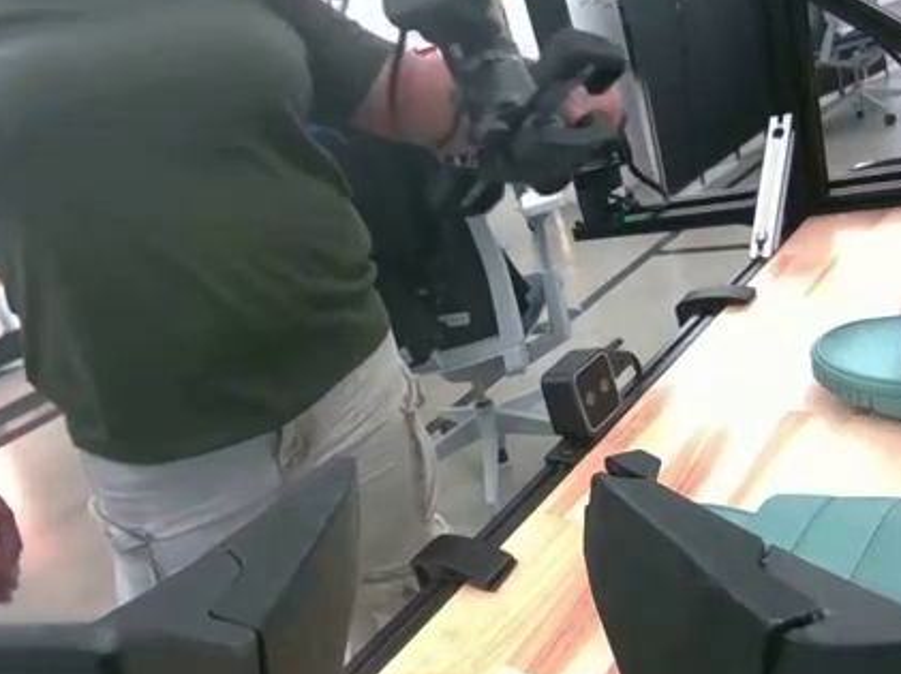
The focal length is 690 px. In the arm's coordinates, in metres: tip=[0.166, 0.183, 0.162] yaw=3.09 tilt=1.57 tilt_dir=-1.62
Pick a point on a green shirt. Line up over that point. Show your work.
Green shirt: at (90, 103)
Where the gripper would land: below the image
Gap right in the image ~ -0.190 m
Gap up in the image ~ 0.388 m
Image right, in the arm's axes = (cos(yaw), sin(yaw)) = (cos(3.09), sin(3.09)) = (-0.999, 0.052)
Image up, in the arm's axes = (-sin(yaw), cos(yaw)) = (-0.052, -0.999)
Move = gap right * image right + gap up * image up = -0.190 * (-0.999, 0.052) + 0.388 * (-0.052, -0.999) = (0.170, -0.397) m
Target = tip + move = (0.166, 0.183) + (0.170, -0.397) = (0.336, -0.214) m
Length of the move = sqrt(0.170**2 + (-0.397)**2) = 0.432 m
Lined up before moving (within 0.02 m)? 0.432 >= 0.02, so no
